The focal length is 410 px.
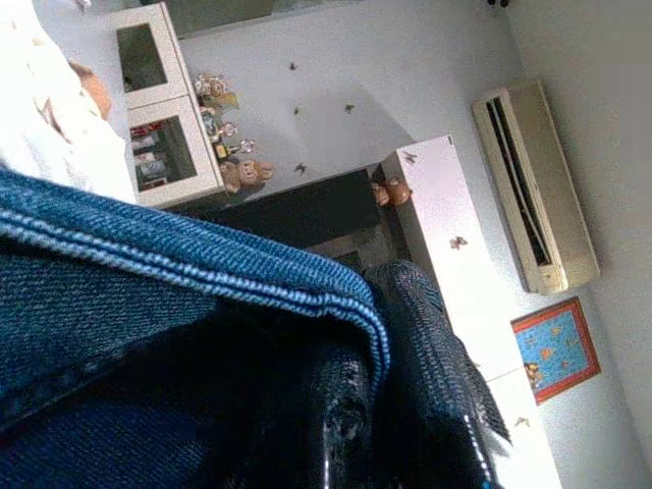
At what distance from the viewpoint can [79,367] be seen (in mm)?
78

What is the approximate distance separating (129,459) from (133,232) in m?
0.055

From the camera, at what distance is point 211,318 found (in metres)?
0.077

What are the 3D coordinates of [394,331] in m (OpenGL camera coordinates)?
(0.012, -0.015, -0.068)

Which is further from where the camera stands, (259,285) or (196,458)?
(196,458)

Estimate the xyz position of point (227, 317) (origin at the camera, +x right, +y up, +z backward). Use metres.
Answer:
(-0.019, -0.015, -0.079)

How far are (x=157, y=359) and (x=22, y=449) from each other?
0.149ft

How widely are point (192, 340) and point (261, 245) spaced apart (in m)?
0.024

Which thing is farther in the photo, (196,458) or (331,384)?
(196,458)

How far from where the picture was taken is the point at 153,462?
8.7cm

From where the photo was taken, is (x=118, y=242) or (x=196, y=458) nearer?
(x=118, y=242)

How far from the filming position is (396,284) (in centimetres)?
7.7

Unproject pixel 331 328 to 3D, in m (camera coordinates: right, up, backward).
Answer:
(0.001, -0.014, -0.067)

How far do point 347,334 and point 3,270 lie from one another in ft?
0.185

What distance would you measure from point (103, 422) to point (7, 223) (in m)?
0.048

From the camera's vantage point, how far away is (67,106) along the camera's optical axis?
54.3cm

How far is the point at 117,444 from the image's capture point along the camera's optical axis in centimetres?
8.7

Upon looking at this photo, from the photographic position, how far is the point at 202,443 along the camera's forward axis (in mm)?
88

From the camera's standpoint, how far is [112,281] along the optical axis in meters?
0.073

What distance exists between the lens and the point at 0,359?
7.2cm

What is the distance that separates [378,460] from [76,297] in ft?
0.185
